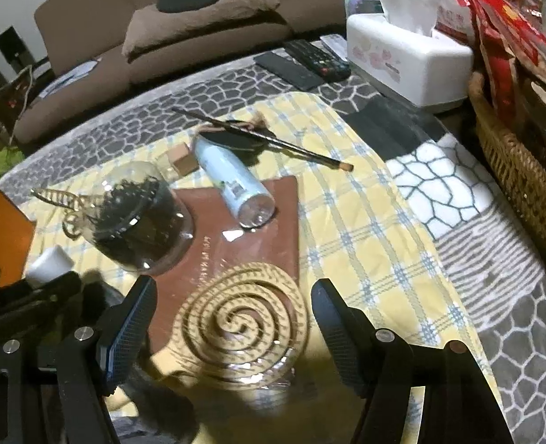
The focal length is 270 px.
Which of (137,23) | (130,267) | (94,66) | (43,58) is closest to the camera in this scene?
(130,267)

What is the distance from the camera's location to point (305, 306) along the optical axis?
0.16m

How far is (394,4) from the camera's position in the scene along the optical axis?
24.1 centimetres

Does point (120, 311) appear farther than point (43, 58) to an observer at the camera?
No

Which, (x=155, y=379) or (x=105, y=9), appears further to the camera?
(x=105, y=9)

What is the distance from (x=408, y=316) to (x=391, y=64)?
277mm

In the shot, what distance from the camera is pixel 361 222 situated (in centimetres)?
21.2

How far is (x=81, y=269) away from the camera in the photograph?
0.23m

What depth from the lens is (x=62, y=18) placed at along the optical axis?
820 mm

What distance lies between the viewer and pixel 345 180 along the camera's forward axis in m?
0.24

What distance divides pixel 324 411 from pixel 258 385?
46 mm

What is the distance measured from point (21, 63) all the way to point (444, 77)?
6.649 ft

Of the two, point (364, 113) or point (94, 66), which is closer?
point (364, 113)

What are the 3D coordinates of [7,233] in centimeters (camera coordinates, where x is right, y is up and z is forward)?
(-32.5, -2.1, 21.7)

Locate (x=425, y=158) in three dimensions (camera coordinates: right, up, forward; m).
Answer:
(0.159, 0.061, 0.243)

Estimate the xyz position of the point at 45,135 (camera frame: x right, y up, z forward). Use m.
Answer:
(-0.907, 0.344, 0.770)

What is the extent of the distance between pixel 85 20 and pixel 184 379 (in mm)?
1650

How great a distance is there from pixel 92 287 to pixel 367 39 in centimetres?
42.3

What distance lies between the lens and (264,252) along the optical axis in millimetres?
209

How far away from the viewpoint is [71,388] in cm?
4.6

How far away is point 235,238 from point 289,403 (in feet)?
0.44

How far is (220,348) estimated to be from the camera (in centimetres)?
15.9

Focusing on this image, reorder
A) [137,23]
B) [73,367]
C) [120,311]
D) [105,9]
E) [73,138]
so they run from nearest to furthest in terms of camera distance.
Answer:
[73,367] < [120,311] < [73,138] < [137,23] < [105,9]
